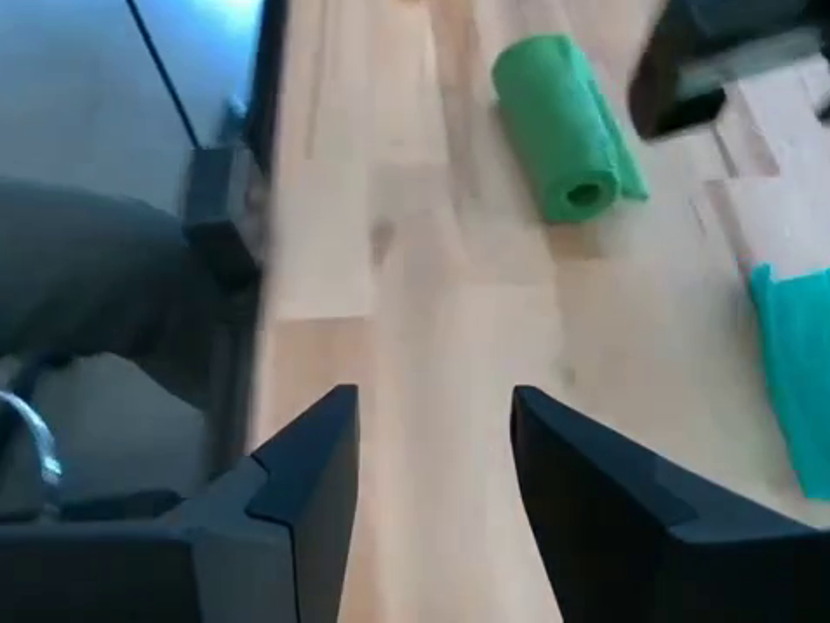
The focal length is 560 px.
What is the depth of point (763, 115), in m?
0.313
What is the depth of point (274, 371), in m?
0.251
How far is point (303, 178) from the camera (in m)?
0.306
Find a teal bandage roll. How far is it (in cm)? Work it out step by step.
Pixel: (559, 120)
Edges: (517, 149), (609, 108)
Apparent size = sqrt((609 - 517)**2 + (149 - 108)**2) = 101 px
True size ~ 5.2 cm
Distance = focal length * true size / apparent size = 560 * 5.2 / 101 = 28.8 cm
